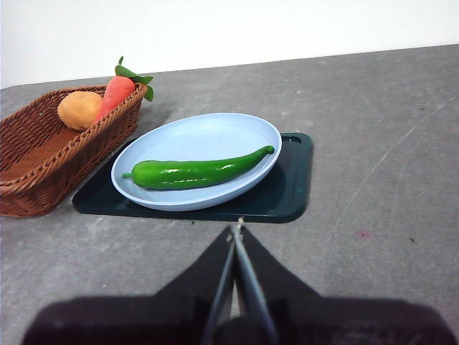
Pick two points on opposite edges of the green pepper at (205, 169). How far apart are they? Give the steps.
Actual span ≈ 13.7 cm
Edge pixels: (132, 179), (258, 163)
Span in pixels = √((258 - 132)² + (179 - 163)²) = 127 px
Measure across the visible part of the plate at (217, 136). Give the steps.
Actual span ≈ 18.8 cm
Edge pixels: (113, 183), (281, 141)
Span in pixels = √((281 - 113)² + (183 - 141)²) = 173 px
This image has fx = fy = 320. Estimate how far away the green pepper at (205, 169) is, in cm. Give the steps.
Depth = focal length × actual span / span in pixels = 320 × 13.7 / 127 = 34.5 cm
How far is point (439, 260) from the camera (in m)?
0.24
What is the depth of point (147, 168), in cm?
34.6
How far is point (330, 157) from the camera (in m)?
0.38
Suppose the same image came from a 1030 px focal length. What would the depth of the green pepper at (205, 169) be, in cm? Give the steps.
Depth = focal length × actual span / span in pixels = 1030 × 13.7 / 127 = 111.1 cm
